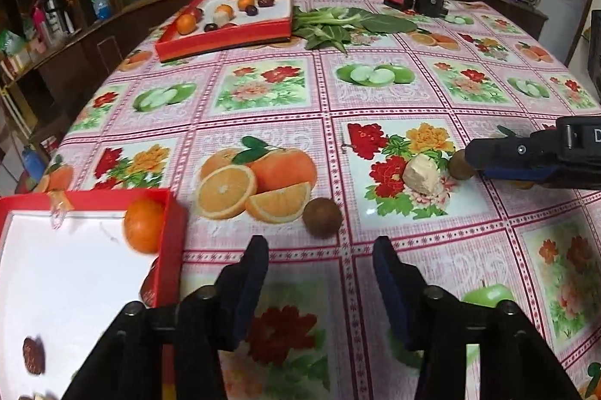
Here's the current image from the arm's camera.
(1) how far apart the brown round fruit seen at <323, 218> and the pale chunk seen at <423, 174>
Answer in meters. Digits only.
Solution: 0.070
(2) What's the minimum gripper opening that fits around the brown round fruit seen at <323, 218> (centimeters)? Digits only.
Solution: 2.2
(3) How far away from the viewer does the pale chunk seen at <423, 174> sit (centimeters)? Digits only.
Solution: 16.0
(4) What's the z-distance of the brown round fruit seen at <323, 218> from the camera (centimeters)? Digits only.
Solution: 14.6
